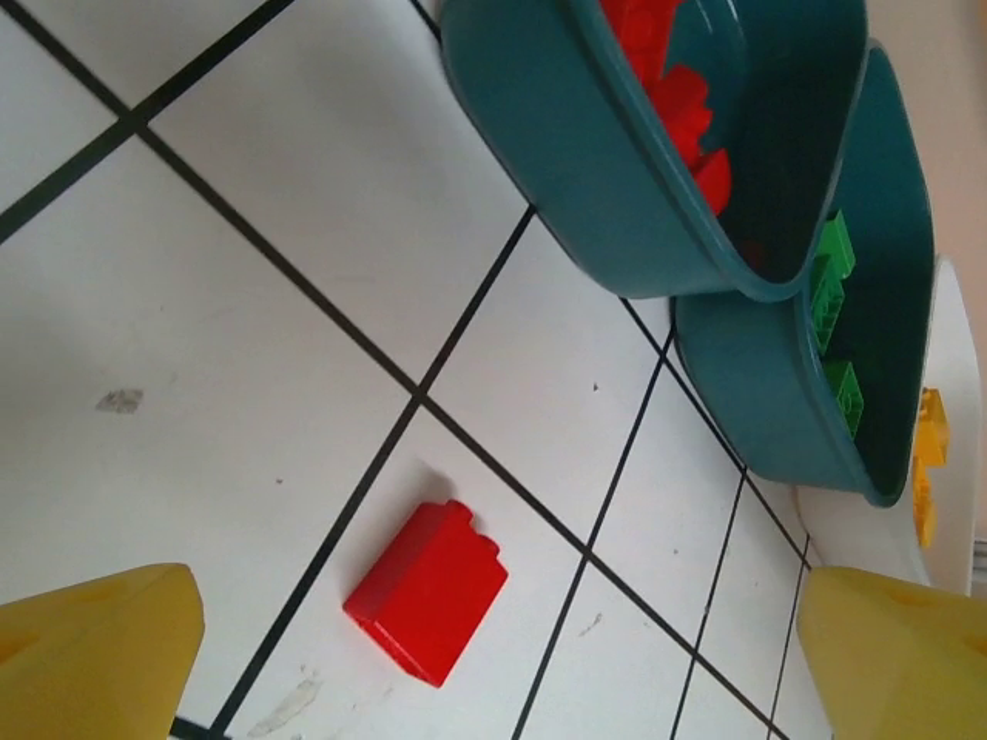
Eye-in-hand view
distance from fingertips to the loose red lego at [426, 592]? Round it. Don't use digits. -> Eight centimetres.
